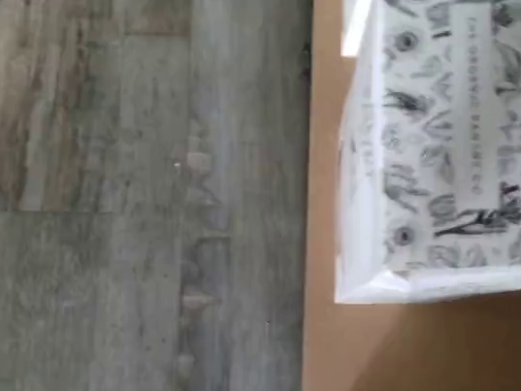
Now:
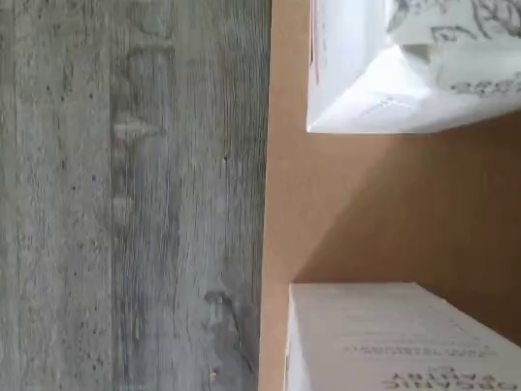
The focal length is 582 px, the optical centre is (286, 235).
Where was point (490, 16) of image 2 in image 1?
[438, 257]
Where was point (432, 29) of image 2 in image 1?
[406, 263]
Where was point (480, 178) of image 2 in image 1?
[474, 338]
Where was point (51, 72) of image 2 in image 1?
[137, 257]
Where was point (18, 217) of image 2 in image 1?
[102, 373]
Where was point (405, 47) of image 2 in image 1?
[393, 271]
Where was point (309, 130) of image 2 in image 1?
[337, 301]
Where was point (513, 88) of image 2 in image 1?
[463, 289]
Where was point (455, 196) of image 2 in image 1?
[455, 353]
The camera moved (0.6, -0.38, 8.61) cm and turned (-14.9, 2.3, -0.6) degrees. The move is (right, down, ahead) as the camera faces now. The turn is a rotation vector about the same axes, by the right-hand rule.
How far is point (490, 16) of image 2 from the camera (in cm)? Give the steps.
Match in image 1: (438, 257)
Lens distortion: small
Without the rotation = (438, 257) rotated by (14.9, -2.3, 0.6) degrees = (417, 106)
Shift in y = 106 - 16 = 90 px
Pixels from centre = 106 - 235 = -129 px
Depth = (focal length × move down - pixels from centre × move ahead) / shift = (582 × (-0.38) - (-129) × 8.61) / 90 = (-221.16 - (-1110.69)) / 90 = 889.53 / 90 = 9.9 cm
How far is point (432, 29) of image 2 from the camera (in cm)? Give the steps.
Match in image 1: (406, 263)
Lens distortion: small
Without the rotation = (406, 263) rotated by (14.9, -2.3, 0.6) degrees = (384, 111)
Shift in y = 111 - 29 = 82 px
Pixels from centre = 111 - 235 = -124 px
Depth = (focal length × move down - pixels from centre × move ahead) / shift = (582 × (-0.38) - (-124) × 8.61) / 82 = (-221.16 - (-1067.64)) / 82 = 846.48 / 82 = 10.3 cm
